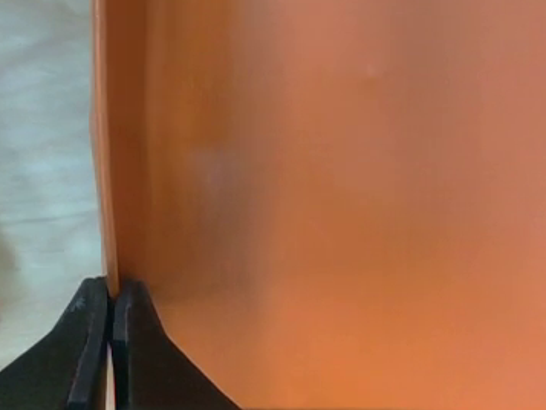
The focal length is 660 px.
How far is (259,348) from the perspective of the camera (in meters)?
0.187

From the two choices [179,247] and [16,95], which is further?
[16,95]

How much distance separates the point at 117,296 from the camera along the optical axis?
0.425ft

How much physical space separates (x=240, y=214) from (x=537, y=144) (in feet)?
0.290

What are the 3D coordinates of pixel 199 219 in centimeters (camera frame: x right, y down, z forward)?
(-1.9, 0.4, 17.0)

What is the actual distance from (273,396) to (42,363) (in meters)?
0.116

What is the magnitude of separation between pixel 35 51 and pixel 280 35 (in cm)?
10.3

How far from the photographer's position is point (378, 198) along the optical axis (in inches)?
7.41

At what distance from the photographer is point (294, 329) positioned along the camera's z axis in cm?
19.0

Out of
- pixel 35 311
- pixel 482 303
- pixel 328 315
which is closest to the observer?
pixel 328 315

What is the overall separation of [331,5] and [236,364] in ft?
0.324

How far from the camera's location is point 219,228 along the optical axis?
173 mm

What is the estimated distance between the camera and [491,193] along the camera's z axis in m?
0.202

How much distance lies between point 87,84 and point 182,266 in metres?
0.096

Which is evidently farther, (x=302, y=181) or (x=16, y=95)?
(x=16, y=95)

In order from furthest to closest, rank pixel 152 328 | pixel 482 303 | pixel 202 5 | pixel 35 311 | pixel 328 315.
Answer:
1. pixel 35 311
2. pixel 482 303
3. pixel 328 315
4. pixel 202 5
5. pixel 152 328

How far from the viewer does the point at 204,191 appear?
169mm

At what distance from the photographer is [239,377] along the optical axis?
18.7 centimetres

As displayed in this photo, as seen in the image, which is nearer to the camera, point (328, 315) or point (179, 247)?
point (179, 247)

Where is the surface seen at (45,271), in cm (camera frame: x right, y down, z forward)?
(-9.3, 2.7, 25.7)

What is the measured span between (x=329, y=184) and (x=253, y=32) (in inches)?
1.77

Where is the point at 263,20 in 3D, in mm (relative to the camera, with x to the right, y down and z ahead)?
(-3, -46, 165)

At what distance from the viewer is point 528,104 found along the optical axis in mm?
197
